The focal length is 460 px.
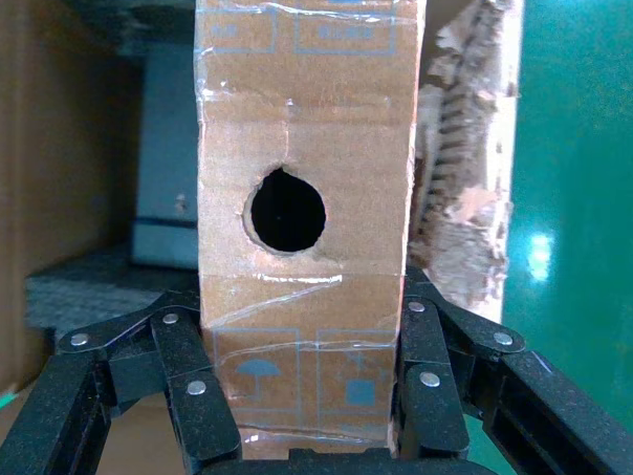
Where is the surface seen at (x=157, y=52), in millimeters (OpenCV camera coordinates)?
(-145, -168, 408)

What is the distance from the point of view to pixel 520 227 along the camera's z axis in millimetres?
452

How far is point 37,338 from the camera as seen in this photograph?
1.143 feet

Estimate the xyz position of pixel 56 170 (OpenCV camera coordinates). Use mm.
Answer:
(-210, -54, 354)

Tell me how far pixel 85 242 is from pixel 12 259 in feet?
0.29

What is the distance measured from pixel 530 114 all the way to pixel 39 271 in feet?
1.46

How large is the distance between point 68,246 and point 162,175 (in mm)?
105

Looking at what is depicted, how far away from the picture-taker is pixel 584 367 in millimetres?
481

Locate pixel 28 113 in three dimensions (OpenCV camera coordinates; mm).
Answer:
(-210, -90, 319)

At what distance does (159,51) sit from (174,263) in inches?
7.61

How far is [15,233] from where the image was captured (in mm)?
315

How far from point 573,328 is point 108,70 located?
51.6 cm

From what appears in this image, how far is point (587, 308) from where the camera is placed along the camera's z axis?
0.47m

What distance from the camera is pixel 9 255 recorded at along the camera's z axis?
1.026ft

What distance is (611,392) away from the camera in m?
0.49

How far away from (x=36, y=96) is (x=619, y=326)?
1.857ft

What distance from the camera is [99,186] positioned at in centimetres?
41.4

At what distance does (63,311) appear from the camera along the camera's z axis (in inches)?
13.18
